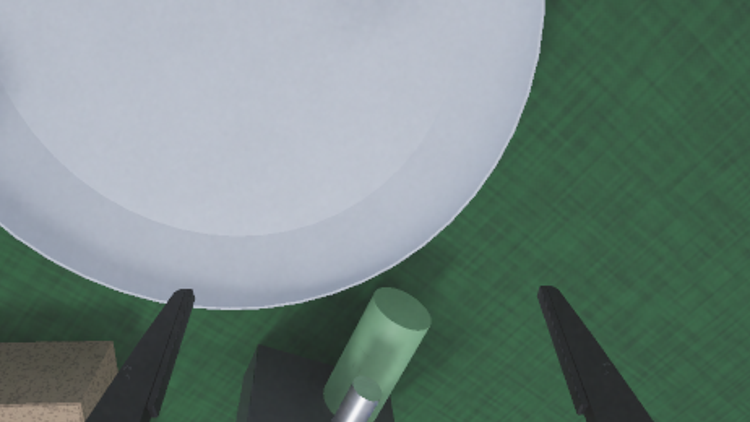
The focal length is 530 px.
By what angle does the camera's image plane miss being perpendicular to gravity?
27°
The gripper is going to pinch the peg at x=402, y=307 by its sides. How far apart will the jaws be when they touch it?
2.7 cm
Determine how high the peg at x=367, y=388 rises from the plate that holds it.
3.2 cm
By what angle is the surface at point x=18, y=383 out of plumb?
0°
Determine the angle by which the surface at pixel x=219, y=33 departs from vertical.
90°
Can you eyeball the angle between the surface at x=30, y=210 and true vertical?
50°
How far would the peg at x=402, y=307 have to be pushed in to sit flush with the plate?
5.5 cm
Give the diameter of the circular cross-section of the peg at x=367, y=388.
1.2 cm
